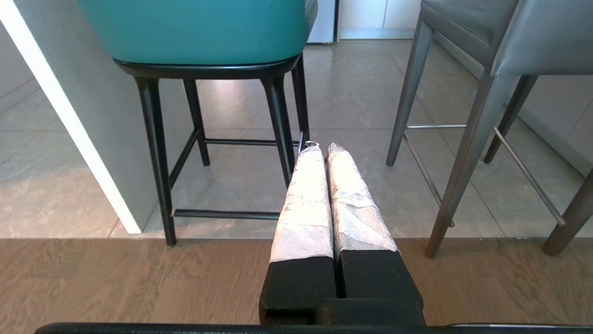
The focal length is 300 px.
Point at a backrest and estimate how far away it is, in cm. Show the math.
Position in the image: (151, 31)
Edges: (95, 32), (306, 32)
Span in pixels = 306 - 95 = 211 px
Physical span ~ 36.6 cm
Depth = focal length * physical span / span in pixels = 300 * 36.6 / 211 = 52.0 cm
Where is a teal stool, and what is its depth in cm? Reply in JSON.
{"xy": [188, 40], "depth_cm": 49.7}
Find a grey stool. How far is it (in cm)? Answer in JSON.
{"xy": [526, 37], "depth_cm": 50.0}
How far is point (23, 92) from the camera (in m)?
1.670
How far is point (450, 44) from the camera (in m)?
2.052
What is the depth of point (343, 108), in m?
1.544
